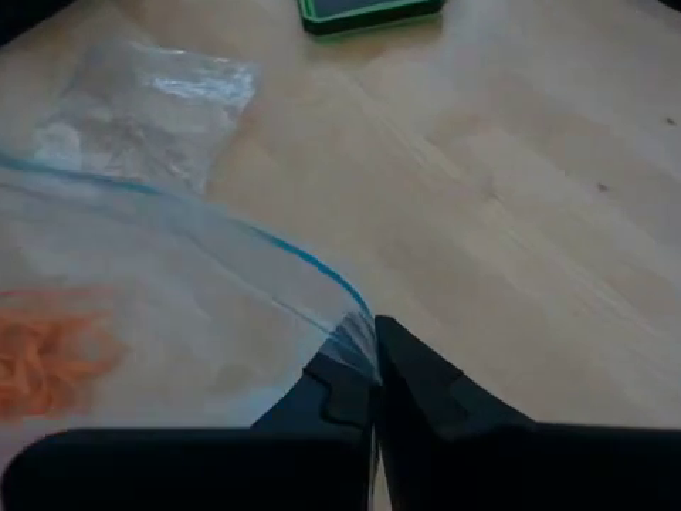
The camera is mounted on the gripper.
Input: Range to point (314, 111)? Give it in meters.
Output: It's about 0.336m away.
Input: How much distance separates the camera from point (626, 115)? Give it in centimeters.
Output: About 31.8cm.
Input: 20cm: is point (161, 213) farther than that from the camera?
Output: yes
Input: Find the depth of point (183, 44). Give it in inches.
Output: Roughly 14.7in from the viewpoint.
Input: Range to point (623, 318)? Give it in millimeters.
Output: 262mm from the camera.
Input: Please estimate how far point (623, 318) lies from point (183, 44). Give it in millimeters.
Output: Around 375mm.
